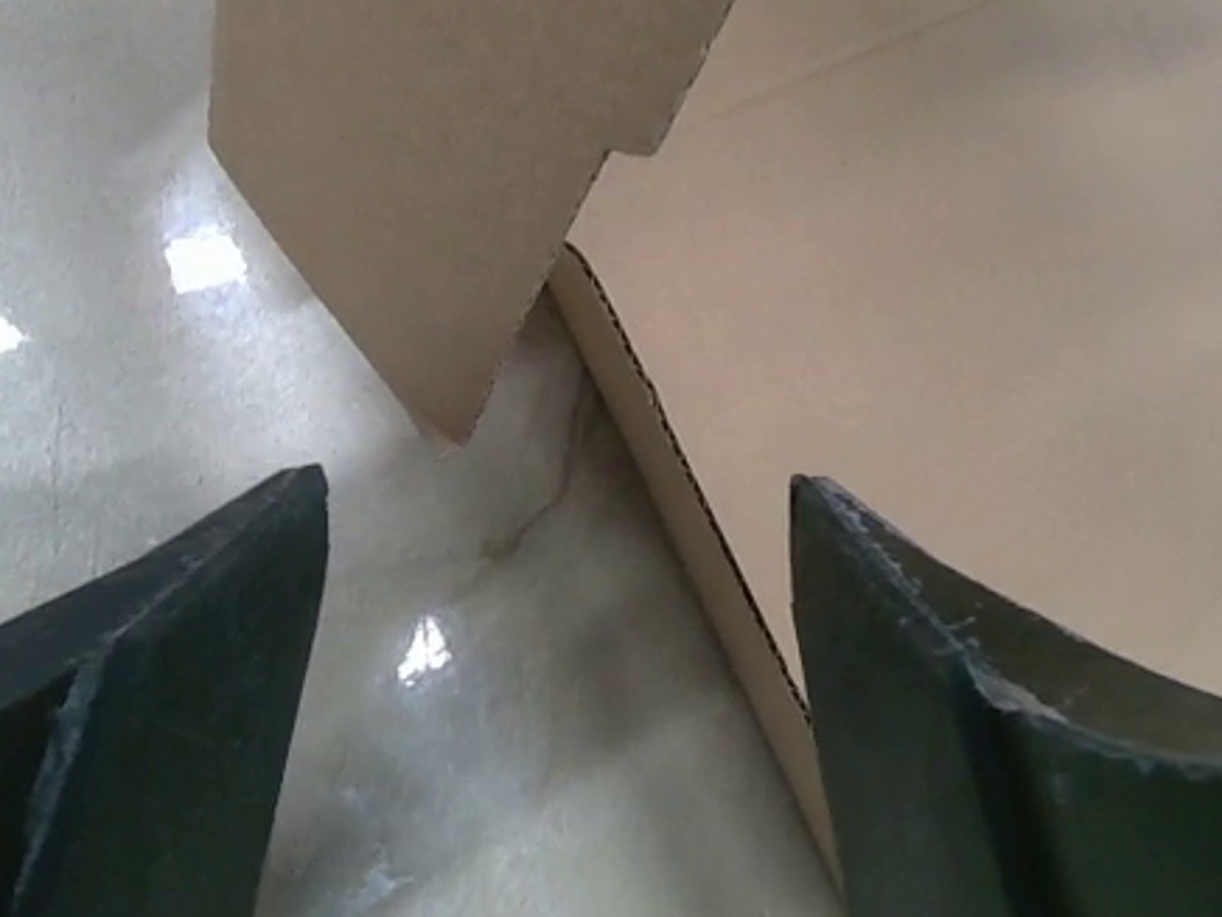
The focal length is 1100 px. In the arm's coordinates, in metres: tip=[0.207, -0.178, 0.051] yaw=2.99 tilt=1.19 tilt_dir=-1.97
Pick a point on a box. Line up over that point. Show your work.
Box: pixel (965, 253)
Where the gripper would land: (428, 522)
Offset right in the image ≈ 0.142 m
Offset up in the image ≈ 0.073 m
Image right, in the arm's axes = (cos(yaw), sin(yaw)) = (cos(2.99), sin(2.99)) = (-0.989, 0.151)
Image up, in the arm's axes = (-sin(yaw), cos(yaw)) = (-0.151, -0.989)
Move = offset right × image right + offset up × image up = 0.142 × (-0.989, 0.151) + 0.073 × (-0.151, -0.989) = (-0.151, -0.051) m
New position = tip + move = (0.207, -0.178) + (-0.151, -0.051) = (0.056, -0.229) m
Distance to move = √((-0.151)² + (-0.051)²) = 0.159 m
Lined up before moving (within 0.02 m)? 0.159 ≥ 0.02, so no
